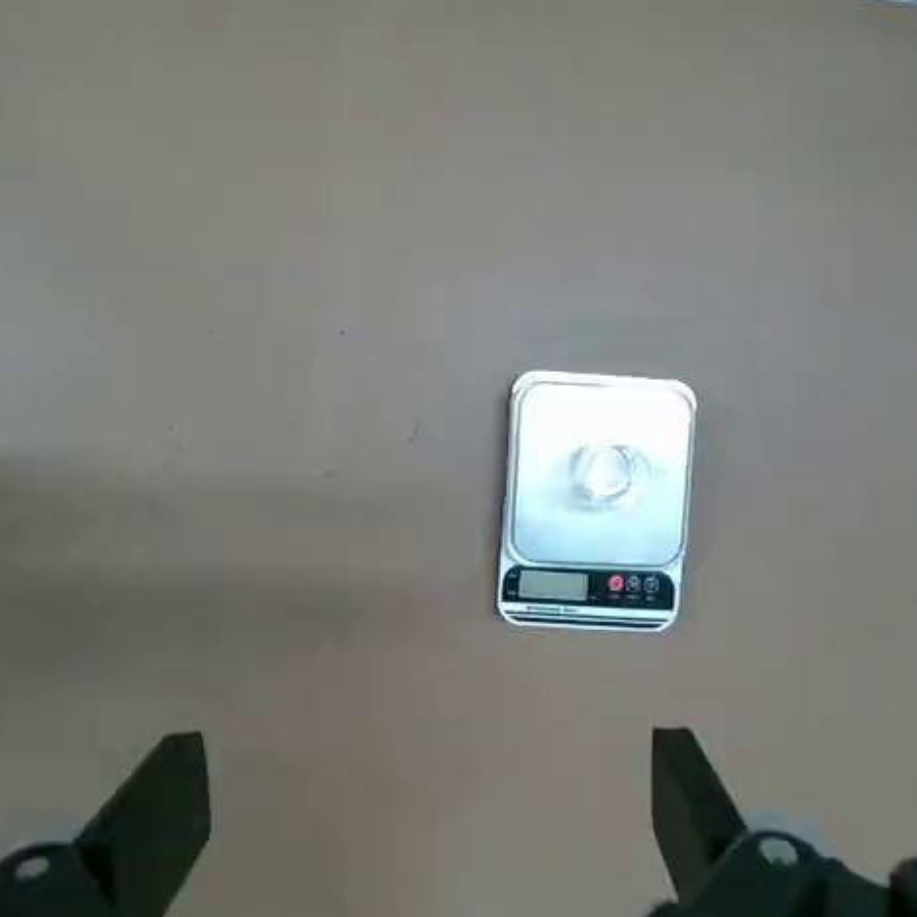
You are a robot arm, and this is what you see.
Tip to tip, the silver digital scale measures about 201mm.
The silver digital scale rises 33mm from the table.
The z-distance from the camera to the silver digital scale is 590mm.
